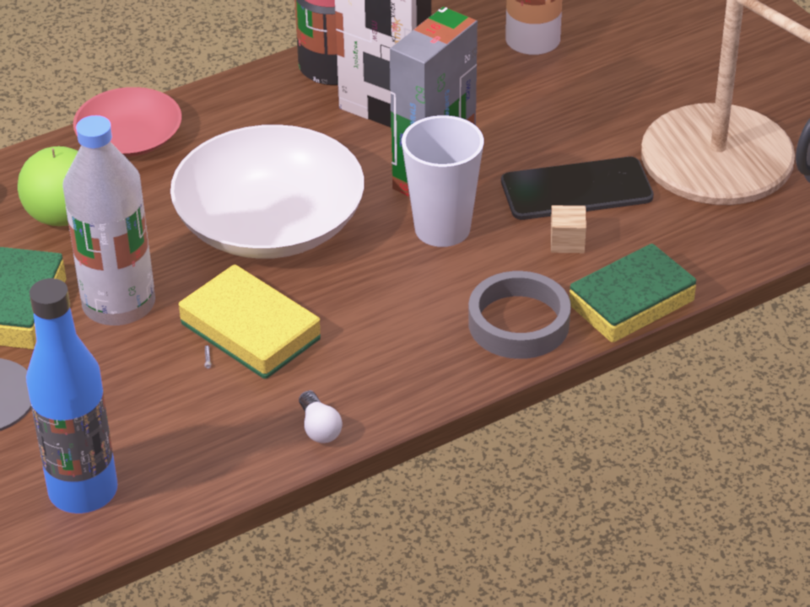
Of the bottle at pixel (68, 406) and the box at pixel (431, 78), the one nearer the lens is the bottle.
